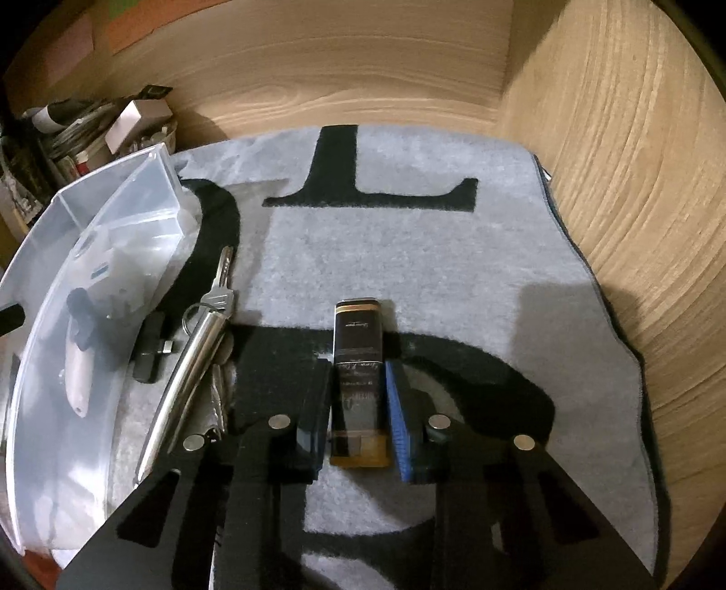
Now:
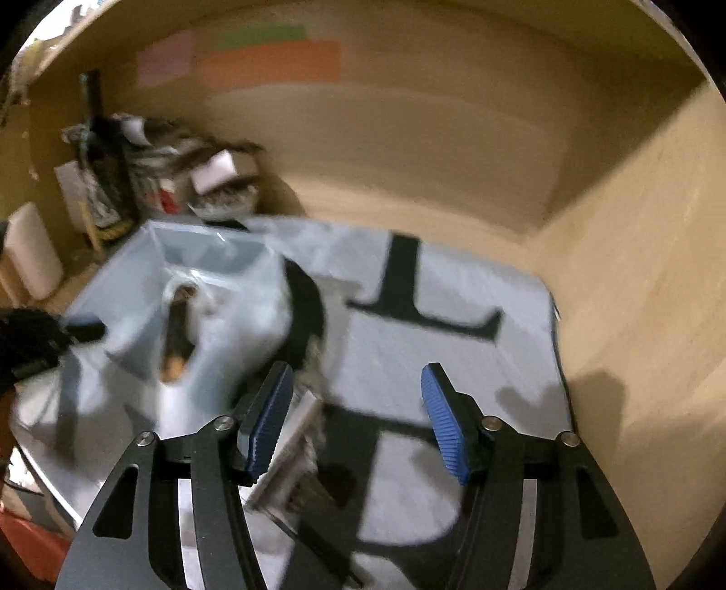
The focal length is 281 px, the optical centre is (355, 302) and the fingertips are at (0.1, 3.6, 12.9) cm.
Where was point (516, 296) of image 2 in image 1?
[490, 161]
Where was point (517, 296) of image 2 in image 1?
[491, 161]
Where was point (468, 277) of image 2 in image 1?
[424, 150]
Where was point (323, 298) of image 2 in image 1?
[239, 205]
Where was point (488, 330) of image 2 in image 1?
[461, 200]
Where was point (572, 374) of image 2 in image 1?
[583, 236]
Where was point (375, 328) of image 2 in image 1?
[303, 220]
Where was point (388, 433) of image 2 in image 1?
[325, 351]
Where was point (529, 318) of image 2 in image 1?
[512, 182]
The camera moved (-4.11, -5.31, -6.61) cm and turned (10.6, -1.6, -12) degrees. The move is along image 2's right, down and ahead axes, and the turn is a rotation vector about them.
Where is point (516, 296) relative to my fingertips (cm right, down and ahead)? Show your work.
Same point in image 1: (490, 161)
Lens distortion: too large to triangulate
Depth by eye ≈ 29.2 cm
Right of the camera ≈ 18.9 cm
Down from the camera ≈ -0.7 cm
Offset = (right, down, depth) − fingertips = (18.9, -0.7, 29.2) − (0.1, 3.6, 12.9) = (18.8, -4.3, 16.3) cm
Between the fingers? no
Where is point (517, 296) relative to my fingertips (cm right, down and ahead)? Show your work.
Same point in image 1: (491, 161)
Lens distortion: too large to triangulate
Depth by eye ≈ 29.2 cm
Right of the camera ≈ 19.0 cm
Down from the camera ≈ -0.7 cm
Offset = (right, down, depth) − fingertips = (19.0, -0.7, 29.2) − (0.1, 3.6, 12.9) = (18.9, -4.3, 16.3) cm
Between the fingers? no
